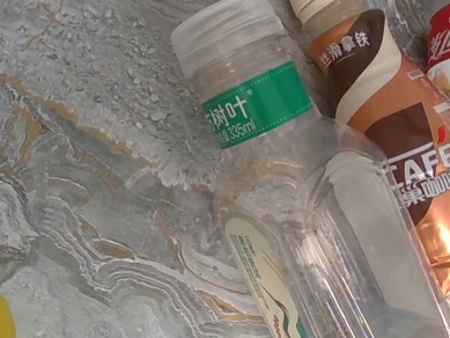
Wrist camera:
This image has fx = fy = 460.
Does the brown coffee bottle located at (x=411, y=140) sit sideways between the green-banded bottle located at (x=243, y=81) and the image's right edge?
Yes

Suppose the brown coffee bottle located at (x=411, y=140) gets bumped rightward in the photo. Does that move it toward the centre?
No

